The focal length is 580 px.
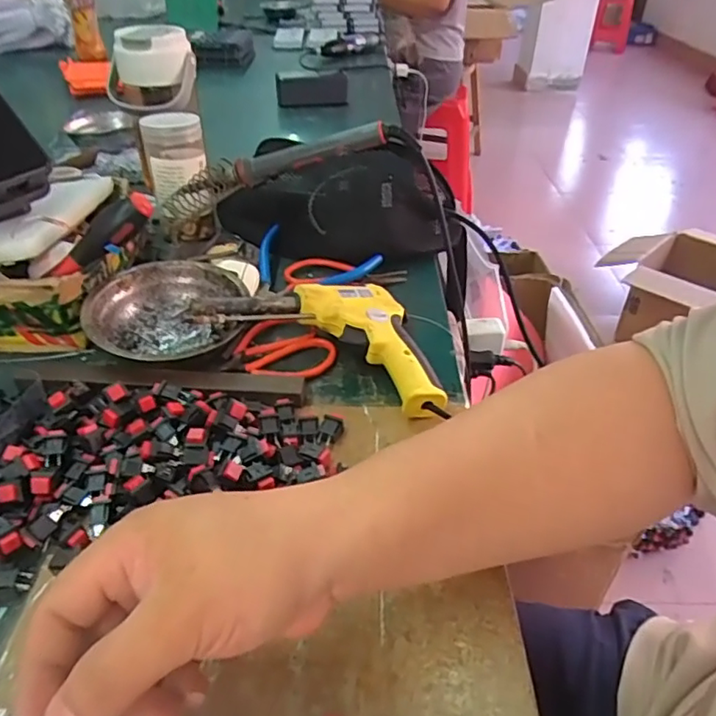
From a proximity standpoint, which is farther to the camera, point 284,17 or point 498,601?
point 284,17

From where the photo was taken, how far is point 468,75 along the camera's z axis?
2.535 meters

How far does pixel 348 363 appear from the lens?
469mm

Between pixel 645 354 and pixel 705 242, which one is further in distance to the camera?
pixel 705 242

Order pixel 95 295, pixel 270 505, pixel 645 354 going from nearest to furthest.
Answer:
pixel 270 505, pixel 645 354, pixel 95 295

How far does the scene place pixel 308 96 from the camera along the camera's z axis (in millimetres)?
1024

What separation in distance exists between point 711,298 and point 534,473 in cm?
141.1

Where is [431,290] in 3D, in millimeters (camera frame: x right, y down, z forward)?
(73, -67, 566)

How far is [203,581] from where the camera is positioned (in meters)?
0.206

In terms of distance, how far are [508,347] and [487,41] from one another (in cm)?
197.1

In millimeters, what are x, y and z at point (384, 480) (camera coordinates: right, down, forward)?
(11, 52, 245)

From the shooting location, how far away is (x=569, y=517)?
28.1cm

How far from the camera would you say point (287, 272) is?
0.565 meters

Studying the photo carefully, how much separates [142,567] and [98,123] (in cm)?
75.6

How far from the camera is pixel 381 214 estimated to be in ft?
1.885

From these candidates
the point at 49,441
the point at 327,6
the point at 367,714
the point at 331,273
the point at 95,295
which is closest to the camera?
the point at 367,714

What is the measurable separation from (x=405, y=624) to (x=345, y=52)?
132.0 cm

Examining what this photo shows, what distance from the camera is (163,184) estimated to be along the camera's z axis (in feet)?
1.888

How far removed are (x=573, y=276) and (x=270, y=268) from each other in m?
1.684

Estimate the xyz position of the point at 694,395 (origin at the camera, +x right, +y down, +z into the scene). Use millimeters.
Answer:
(162, 18, 278)

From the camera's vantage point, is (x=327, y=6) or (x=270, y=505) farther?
(x=327, y=6)

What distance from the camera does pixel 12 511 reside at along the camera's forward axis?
0.338 m

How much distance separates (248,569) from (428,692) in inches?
5.05
